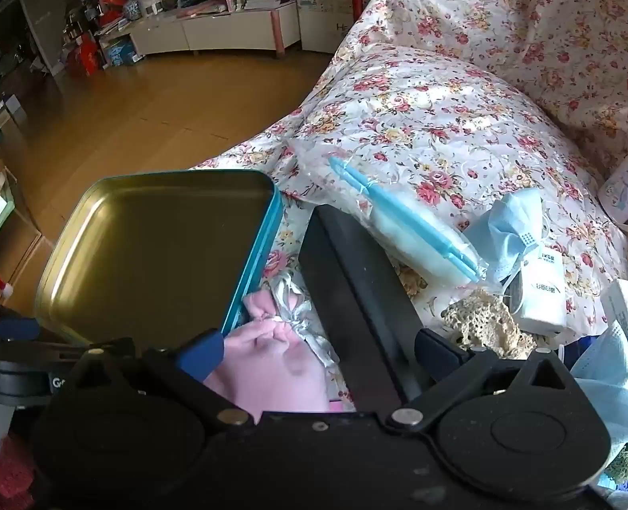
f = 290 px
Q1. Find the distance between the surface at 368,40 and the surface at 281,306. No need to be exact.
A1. 624 mm

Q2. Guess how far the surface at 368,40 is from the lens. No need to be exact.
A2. 527 mm

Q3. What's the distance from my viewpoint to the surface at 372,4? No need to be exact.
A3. 463 mm

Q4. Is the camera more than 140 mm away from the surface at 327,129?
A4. yes

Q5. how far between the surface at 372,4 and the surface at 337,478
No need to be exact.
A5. 727 mm

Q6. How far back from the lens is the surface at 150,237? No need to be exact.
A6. 310 mm

